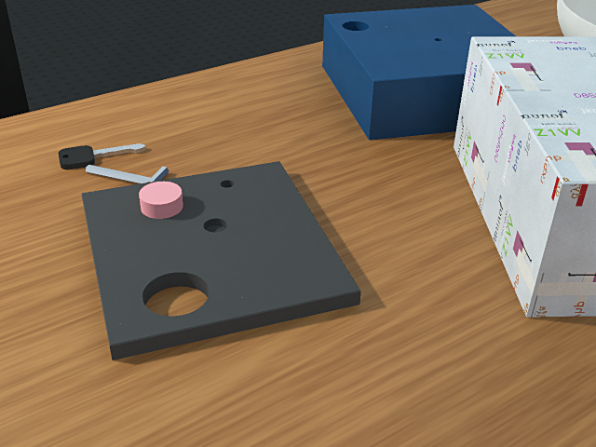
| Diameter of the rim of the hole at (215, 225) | 1.2 centimeters |
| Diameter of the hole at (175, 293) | 2.9 centimeters |
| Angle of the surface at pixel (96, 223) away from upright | 90° |
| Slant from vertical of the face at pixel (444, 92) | 0° |
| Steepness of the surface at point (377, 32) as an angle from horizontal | 0° |
